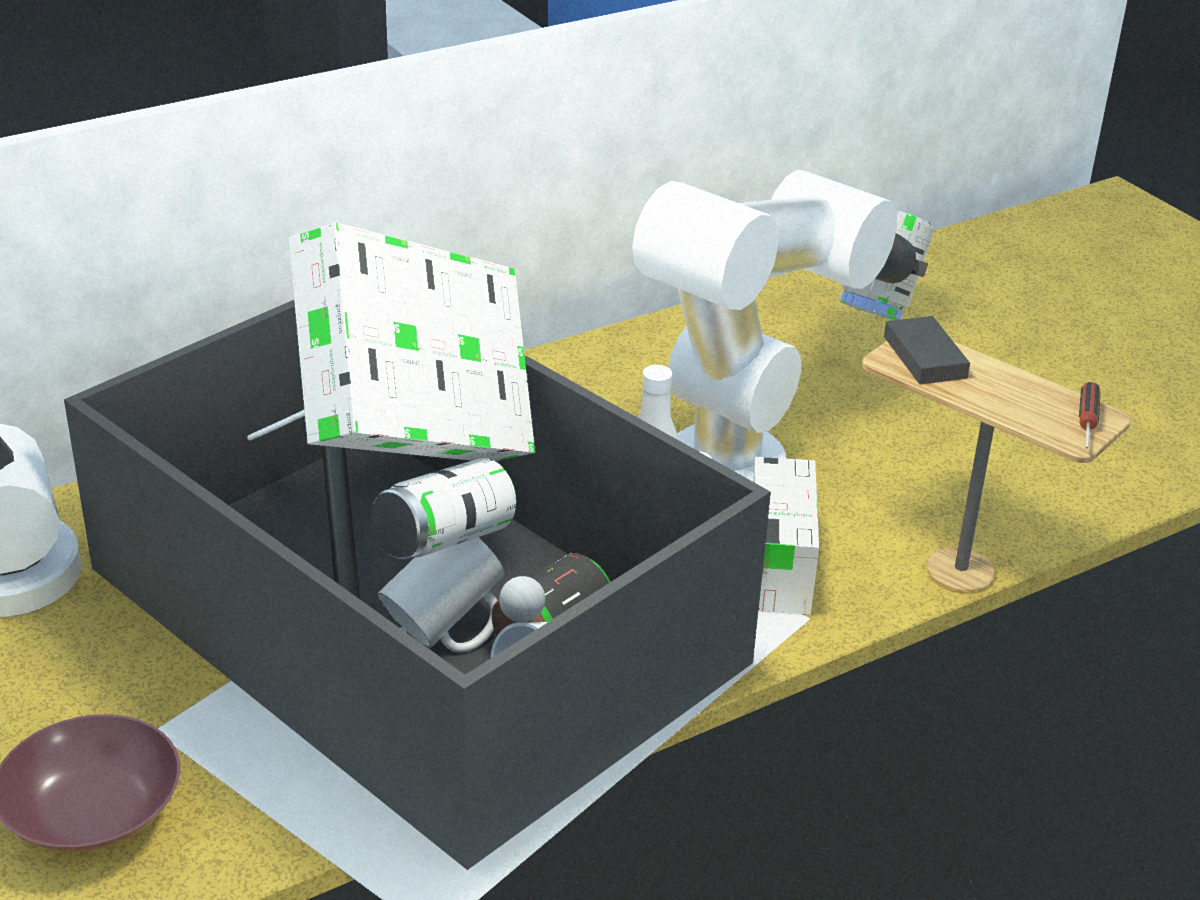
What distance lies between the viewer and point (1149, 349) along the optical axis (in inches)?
94.76

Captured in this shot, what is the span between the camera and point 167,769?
5.528ft

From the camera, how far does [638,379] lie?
2309 mm

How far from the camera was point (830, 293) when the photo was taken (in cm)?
250.3

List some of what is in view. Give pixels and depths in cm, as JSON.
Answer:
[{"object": "box", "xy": [789, 534], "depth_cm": 189.9}, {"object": "jar", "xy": [443, 508], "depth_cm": 174.6}]

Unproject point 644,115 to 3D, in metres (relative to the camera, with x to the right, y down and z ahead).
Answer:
(0.058, -0.434, 2.348)

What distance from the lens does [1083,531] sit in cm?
207.3

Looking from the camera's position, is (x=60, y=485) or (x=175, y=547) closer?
(x=175, y=547)

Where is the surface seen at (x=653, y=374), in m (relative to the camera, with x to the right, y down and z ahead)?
(0.056, -0.079, 1.889)

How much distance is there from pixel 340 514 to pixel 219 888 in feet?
1.411

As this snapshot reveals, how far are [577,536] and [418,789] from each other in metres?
0.428

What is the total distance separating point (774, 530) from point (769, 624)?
4.02 inches

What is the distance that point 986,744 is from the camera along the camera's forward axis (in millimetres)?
2857

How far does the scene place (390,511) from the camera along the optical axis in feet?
5.735

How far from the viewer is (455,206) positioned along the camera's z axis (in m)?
2.261

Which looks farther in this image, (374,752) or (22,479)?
(22,479)

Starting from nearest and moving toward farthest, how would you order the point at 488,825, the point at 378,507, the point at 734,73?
the point at 488,825
the point at 378,507
the point at 734,73

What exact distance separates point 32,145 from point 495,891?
48.96 inches
